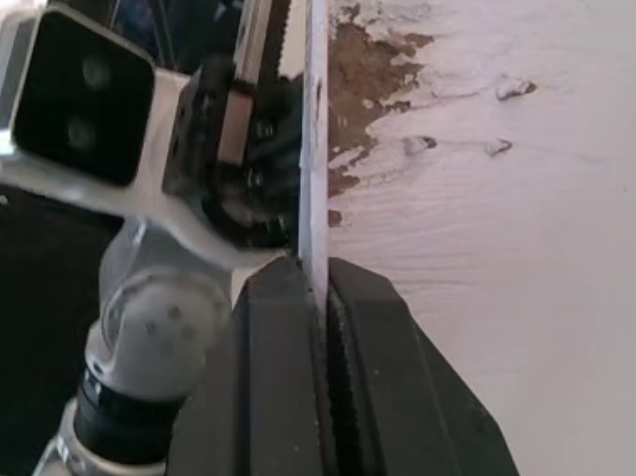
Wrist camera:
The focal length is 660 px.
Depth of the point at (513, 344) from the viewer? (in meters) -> 0.121
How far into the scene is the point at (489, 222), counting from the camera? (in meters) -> 0.124
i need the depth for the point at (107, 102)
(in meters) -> 0.164
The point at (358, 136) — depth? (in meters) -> 0.125
